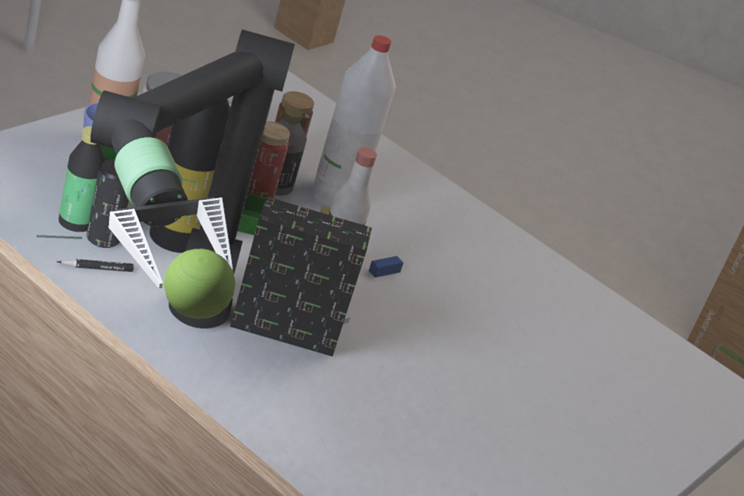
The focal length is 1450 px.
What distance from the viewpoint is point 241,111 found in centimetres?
202.7

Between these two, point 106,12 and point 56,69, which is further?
point 106,12

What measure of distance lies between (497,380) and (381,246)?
35.0 centimetres

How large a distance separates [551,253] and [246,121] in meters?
0.76

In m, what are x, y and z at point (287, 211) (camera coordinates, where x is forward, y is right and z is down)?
(2.094, -0.121, -0.052)

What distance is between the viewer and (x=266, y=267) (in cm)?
210.4

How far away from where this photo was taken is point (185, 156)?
7.183ft

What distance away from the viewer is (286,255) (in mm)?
2088

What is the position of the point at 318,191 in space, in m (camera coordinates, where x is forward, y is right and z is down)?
(2.511, -0.092, -0.097)

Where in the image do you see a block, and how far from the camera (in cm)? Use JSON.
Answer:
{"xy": [386, 266], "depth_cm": 237.2}

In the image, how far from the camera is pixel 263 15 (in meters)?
4.64

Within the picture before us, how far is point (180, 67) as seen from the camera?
4218 millimetres

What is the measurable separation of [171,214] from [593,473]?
75.5 centimetres

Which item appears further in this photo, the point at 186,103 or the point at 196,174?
the point at 196,174

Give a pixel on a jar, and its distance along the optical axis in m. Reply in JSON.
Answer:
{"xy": [270, 160], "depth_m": 2.382}

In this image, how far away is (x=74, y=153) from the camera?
220.2 centimetres

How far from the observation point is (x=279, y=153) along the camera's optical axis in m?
2.38

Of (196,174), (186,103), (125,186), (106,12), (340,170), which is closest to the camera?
(125,186)

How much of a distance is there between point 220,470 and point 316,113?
119.5 centimetres
